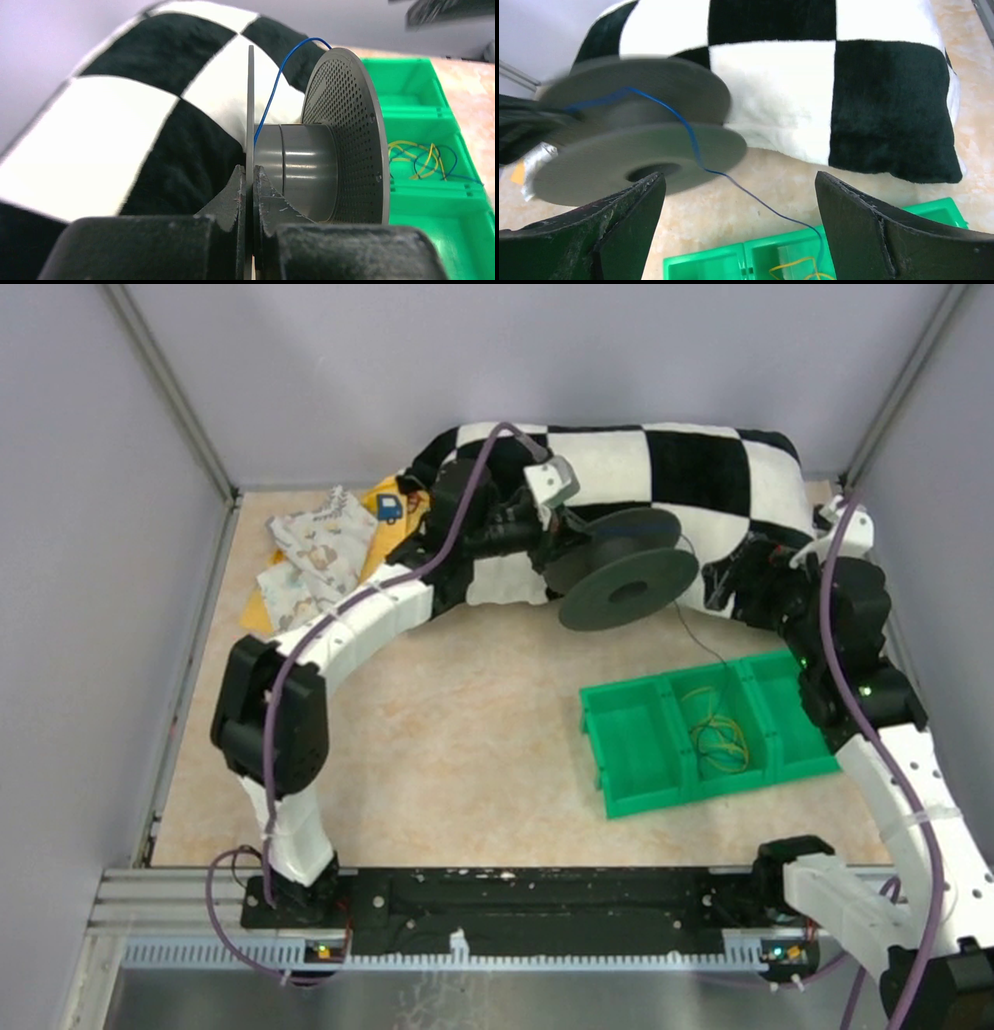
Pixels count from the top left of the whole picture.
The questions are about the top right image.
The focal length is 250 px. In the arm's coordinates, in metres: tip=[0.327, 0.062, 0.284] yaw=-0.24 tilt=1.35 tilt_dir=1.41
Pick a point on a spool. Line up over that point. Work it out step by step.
Spool: pixel (638, 151)
Going straight down, the gripper lands at: (802, 231)
Offset right in the picture ≈ -0.091 m
Offset up in the picture ≈ 0.034 m
Picture right, in the arm's axes = (cos(yaw), sin(yaw)) = (cos(-0.24), sin(-0.24)) = (0.971, -0.238)
Picture up, in the arm's axes = (-sin(yaw), cos(yaw)) = (0.238, 0.971)
Move = offset right * picture right + offset up * picture up = -0.091 * (0.971, -0.238) + 0.034 * (0.238, 0.971) = (-0.080, 0.055) m
Goal = tip + move = (0.327, 0.062) + (-0.080, 0.055) = (0.247, 0.117) m
Length of the move = sqrt((-0.080)^2 + 0.055^2) = 0.097 m
Already lined up (within 0.02 m)? 0.097 >= 0.02, so no
